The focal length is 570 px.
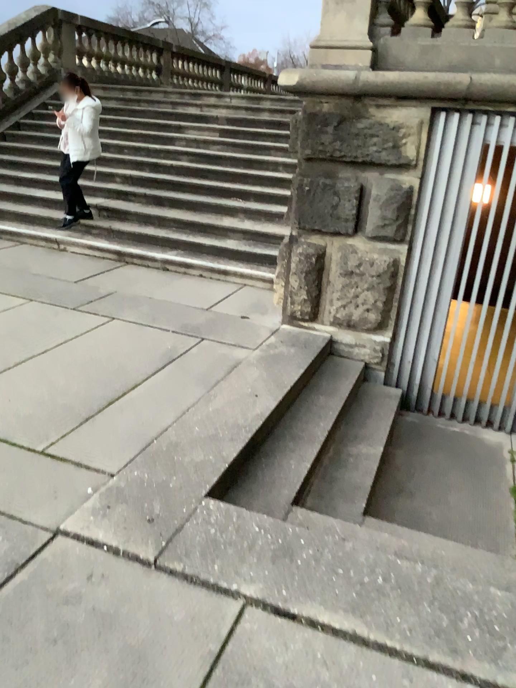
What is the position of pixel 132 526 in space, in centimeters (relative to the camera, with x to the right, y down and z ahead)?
(-47, 72, 215)

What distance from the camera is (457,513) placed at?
321 cm

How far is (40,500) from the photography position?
2258 millimetres

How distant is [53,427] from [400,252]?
8.26 ft

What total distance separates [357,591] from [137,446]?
1.22m

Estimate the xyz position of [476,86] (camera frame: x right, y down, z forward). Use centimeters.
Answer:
(132, -151, 344)

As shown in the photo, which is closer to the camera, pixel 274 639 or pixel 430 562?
pixel 274 639

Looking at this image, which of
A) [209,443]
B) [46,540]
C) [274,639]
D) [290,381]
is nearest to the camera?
[274,639]

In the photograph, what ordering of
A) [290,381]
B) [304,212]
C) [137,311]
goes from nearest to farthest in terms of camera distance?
[290,381] → [304,212] → [137,311]

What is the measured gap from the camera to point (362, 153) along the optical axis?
12.5ft

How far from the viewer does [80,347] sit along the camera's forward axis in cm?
371

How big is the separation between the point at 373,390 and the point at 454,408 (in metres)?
0.64

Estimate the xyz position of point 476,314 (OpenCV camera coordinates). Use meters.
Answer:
(1.52, -0.15, 3.95)

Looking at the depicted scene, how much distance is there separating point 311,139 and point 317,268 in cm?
89

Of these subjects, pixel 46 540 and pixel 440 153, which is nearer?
pixel 46 540

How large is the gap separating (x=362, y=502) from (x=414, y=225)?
197cm

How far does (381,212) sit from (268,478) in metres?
2.07

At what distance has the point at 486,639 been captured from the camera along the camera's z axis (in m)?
1.79

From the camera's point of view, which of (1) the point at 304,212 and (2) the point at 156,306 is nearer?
(1) the point at 304,212

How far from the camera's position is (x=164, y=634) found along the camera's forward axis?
1.72 meters

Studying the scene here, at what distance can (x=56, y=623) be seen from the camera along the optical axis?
1721mm

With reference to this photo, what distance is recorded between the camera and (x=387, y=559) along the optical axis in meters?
2.10

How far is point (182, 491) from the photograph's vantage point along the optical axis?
2.37 meters
